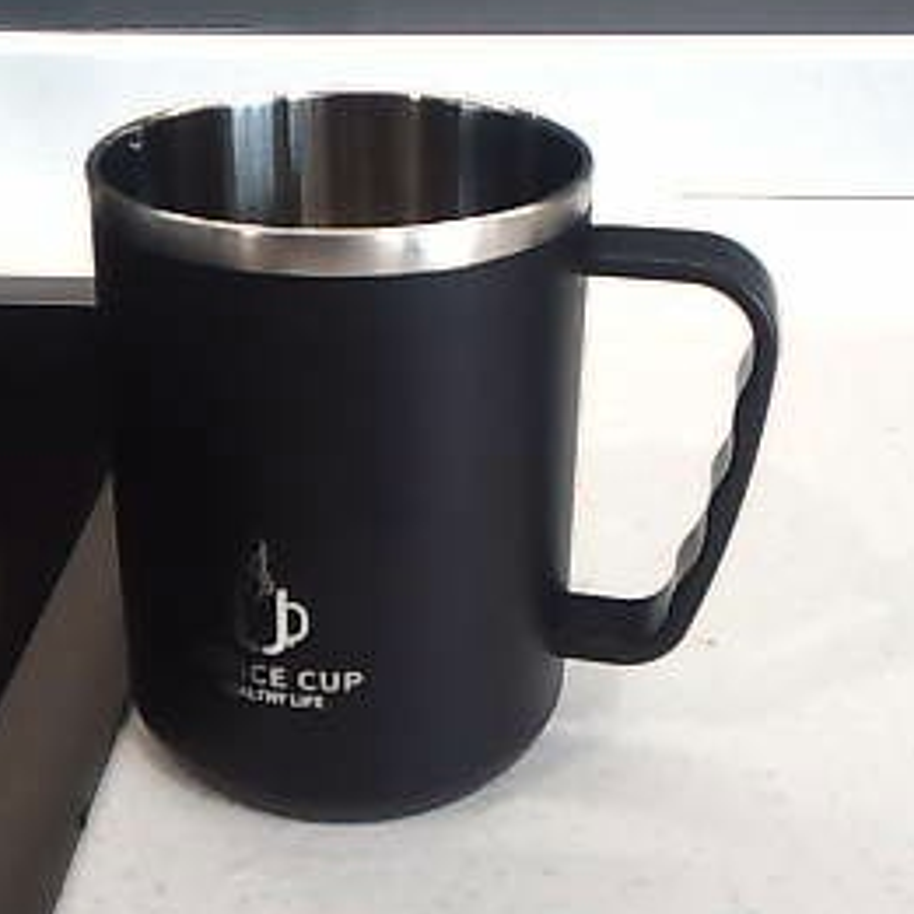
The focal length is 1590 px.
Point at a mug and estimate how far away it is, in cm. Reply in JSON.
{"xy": [337, 278], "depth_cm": 22.6}
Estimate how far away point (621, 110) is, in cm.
59.0
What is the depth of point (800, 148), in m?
0.59
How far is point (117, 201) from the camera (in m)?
0.24
